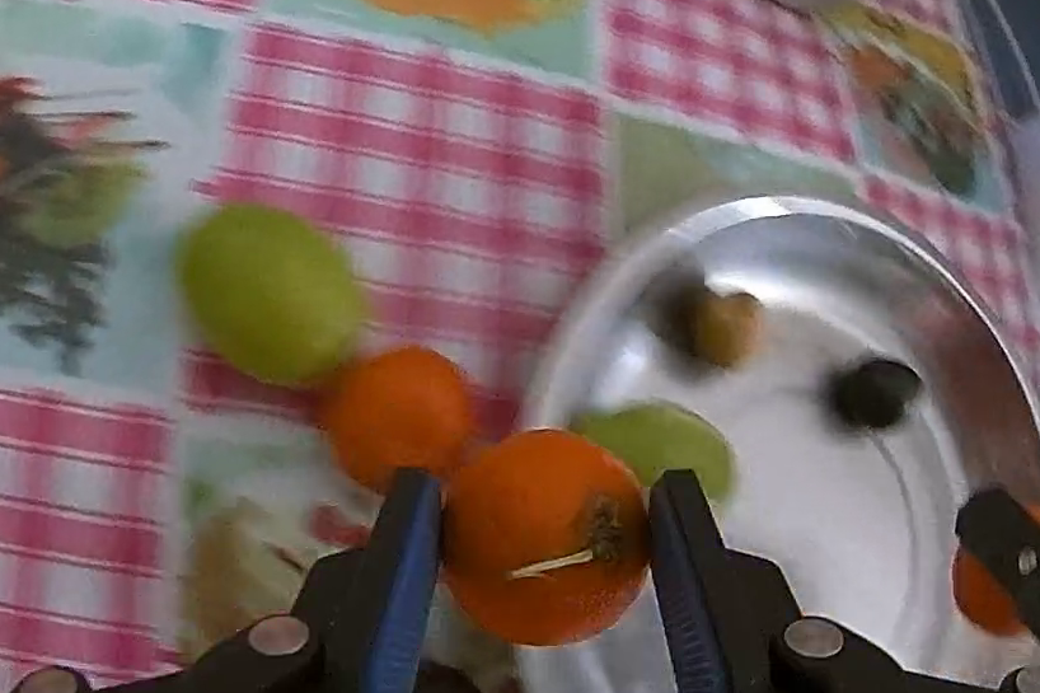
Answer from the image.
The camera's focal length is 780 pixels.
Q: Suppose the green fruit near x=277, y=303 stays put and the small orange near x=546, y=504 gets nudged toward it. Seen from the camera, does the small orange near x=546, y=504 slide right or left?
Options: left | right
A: left
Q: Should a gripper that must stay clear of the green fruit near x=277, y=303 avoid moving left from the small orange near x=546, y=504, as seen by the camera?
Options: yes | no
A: yes
